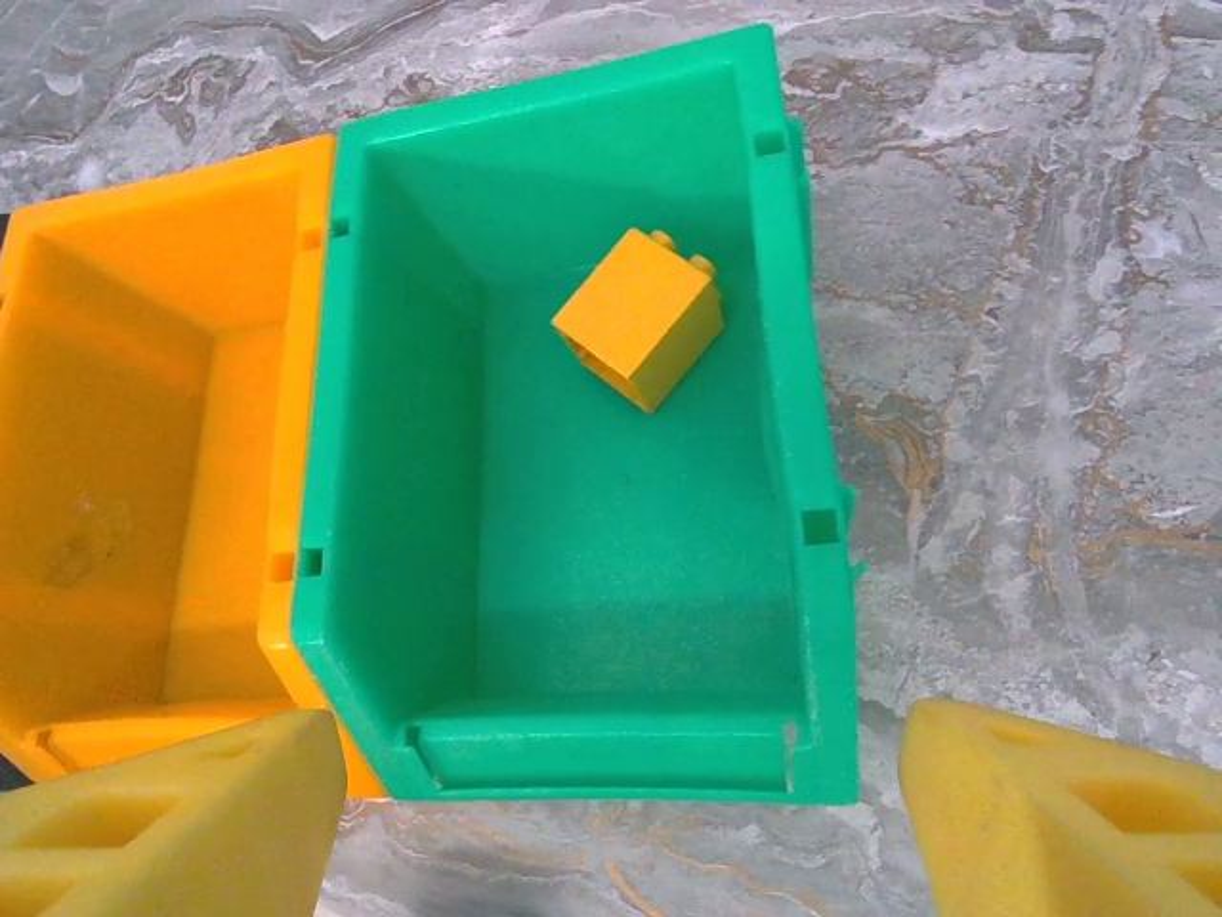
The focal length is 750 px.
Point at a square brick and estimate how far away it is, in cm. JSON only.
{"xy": [640, 321], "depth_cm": 21.6}
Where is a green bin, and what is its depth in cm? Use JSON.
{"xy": [573, 612], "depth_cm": 22.9}
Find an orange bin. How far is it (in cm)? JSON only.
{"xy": [134, 440], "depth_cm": 25.8}
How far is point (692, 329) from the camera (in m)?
0.224
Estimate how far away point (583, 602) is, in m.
0.229
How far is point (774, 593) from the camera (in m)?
0.214
